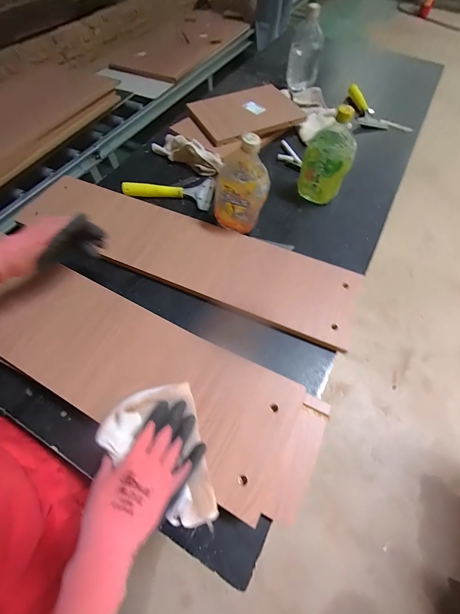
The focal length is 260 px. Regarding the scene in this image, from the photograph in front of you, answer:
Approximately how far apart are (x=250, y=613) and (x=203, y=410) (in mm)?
1022

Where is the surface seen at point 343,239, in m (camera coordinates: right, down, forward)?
(0.262, -0.155, 0.601)

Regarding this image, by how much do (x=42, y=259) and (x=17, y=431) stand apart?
305mm

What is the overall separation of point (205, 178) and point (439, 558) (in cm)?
147.9

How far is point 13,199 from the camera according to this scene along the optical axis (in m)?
1.357

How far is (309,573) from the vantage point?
36.47 inches

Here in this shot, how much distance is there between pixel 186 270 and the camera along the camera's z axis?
0.522m

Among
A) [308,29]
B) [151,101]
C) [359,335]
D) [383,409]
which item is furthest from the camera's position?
[151,101]

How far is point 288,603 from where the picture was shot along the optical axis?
88.4 cm

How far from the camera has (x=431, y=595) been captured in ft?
2.989

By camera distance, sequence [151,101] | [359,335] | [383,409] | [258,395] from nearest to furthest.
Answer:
[258,395]
[383,409]
[359,335]
[151,101]

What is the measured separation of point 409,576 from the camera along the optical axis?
0.895 metres

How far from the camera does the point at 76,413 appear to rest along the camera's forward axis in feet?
1.348

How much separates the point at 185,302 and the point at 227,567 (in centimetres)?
38.8

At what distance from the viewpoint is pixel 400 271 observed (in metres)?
1.473

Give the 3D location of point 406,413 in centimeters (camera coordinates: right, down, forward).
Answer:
(76.7, 46.2, 113.5)

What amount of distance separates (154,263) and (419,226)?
5.865 feet

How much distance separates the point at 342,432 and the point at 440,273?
1.150 m

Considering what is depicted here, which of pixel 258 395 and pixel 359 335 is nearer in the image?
pixel 258 395

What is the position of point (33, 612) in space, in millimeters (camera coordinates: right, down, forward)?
(-229, 355, 304)

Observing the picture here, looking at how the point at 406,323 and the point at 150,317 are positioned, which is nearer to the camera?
the point at 150,317

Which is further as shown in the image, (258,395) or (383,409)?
(383,409)

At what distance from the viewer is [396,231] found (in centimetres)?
155.1
